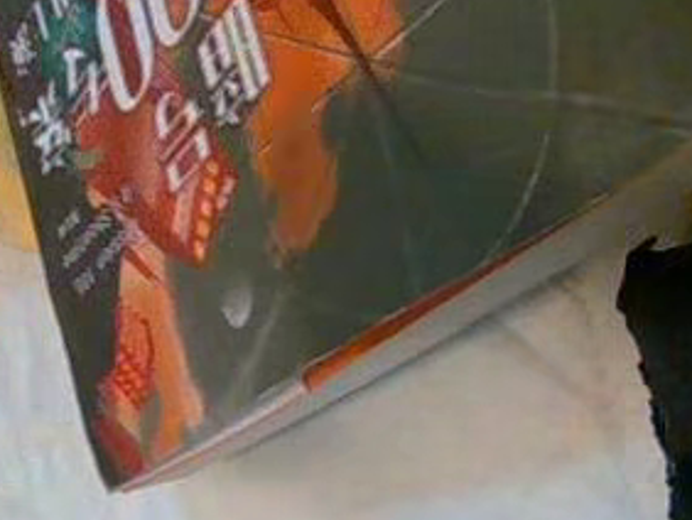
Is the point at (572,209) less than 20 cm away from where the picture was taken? Yes.
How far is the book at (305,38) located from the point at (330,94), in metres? 0.008 m.
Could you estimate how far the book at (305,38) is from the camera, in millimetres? 108 mm.
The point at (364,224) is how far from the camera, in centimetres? 10.0 cm.
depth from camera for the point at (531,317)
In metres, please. 0.133 m.
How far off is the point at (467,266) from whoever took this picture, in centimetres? 9.0 cm.
